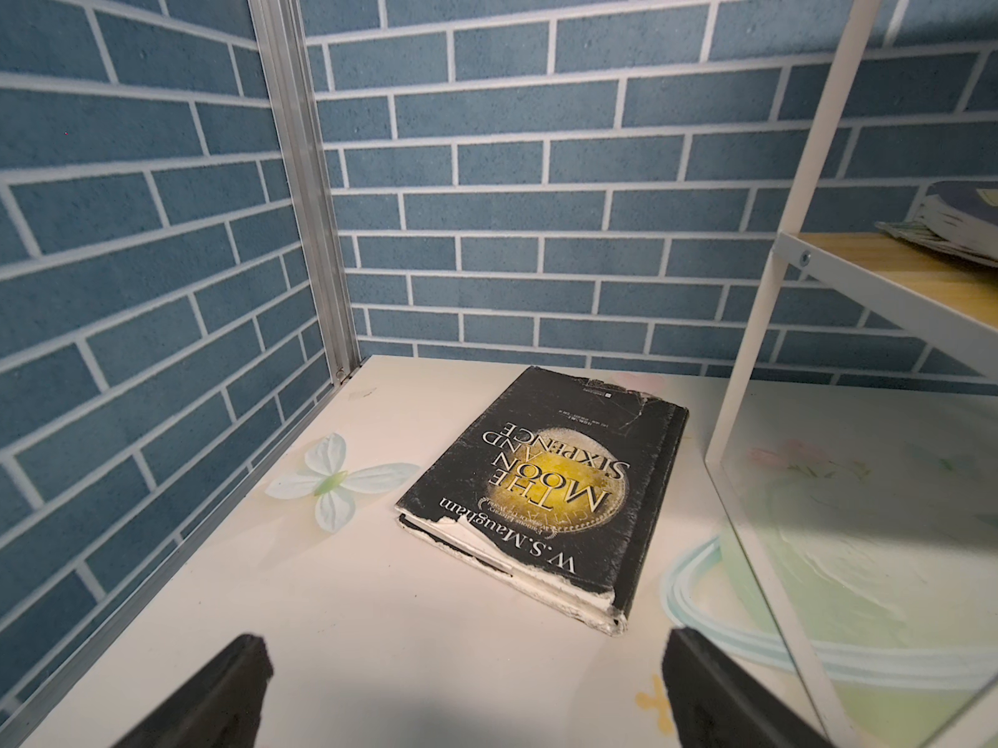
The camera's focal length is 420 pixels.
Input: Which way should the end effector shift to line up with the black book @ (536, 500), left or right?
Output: Right.
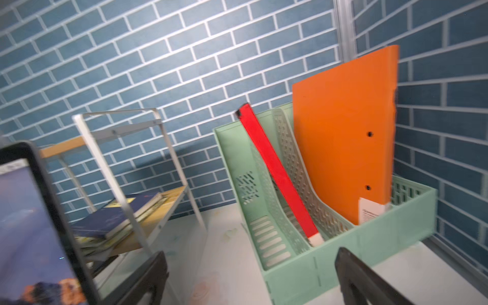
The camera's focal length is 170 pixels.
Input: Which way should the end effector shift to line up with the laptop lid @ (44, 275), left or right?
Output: Left.
